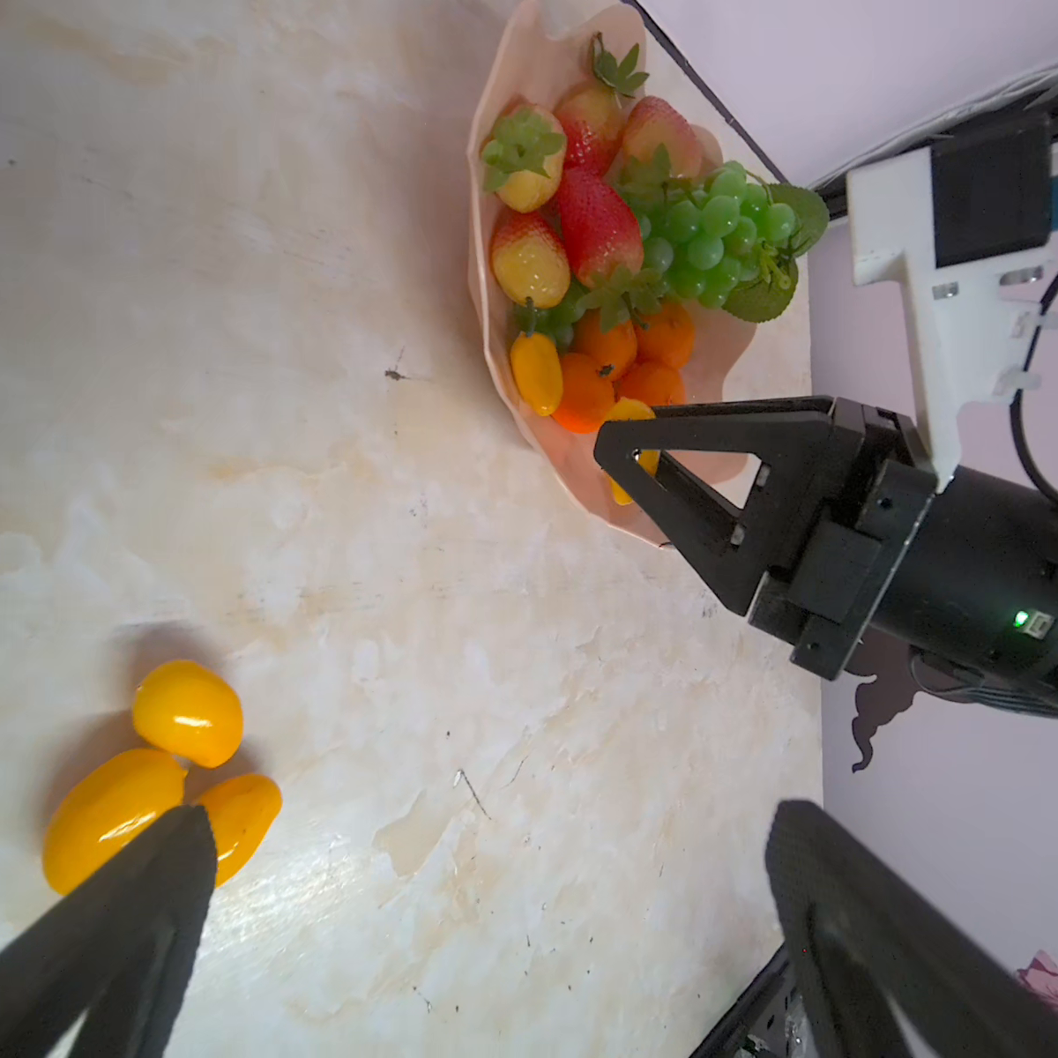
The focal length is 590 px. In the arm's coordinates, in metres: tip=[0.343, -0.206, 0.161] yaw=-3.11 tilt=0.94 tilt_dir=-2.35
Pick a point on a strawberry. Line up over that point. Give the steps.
Strawberry: pixel (656, 126)
Where the gripper would land: (199, 718)
Error right in the picture ≈ 0.173 m
Error up in the picture ≈ 0.242 m
Picture right, in the arm's axes = (cos(yaw), sin(yaw)) = (cos(-3.11), sin(-3.11)) = (-1.000, -0.032)
Picture up, in the arm's axes = (-sin(yaw), cos(yaw)) = (0.032, -1.000)
Move = error right · picture right + error up · picture up = 0.173 · (-1.000, -0.032) + 0.242 · (0.032, -1.000) = (-0.165, -0.248) m
Target = tip + move = (0.343, -0.206) + (-0.165, -0.248) = (0.178, -0.454) m
Distance to move = √((-0.165)² + (-0.248)²) = 0.298 m
Lined up before moving (within 0.02 m)? 0.298 ≥ 0.02, so no
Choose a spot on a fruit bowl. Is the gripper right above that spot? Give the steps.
Fruit bowl: pixel (539, 71)
Where the gripper would land: (199, 718)
Error right in the picture ≈ 0.123 m
Error up in the picture ≈ 0.259 m
Picture right, in the arm's axes = (cos(yaw), sin(yaw)) = (cos(-3.11), sin(-3.11)) = (-1.000, -0.032)
Picture up, in the arm's axes = (-sin(yaw), cos(yaw)) = (0.032, -1.000)
Move = error right · picture right + error up · picture up = 0.123 · (-1.000, -0.032) + 0.259 · (0.032, -1.000) = (-0.115, -0.263) m
Target = tip + move = (0.343, -0.206) + (-0.115, -0.263) = (0.228, -0.469) m
Distance to move = √((-0.115)² + (-0.263)²) = 0.287 m
Lined up (within 0.02 m)? 0.287 ≥ 0.02, so no
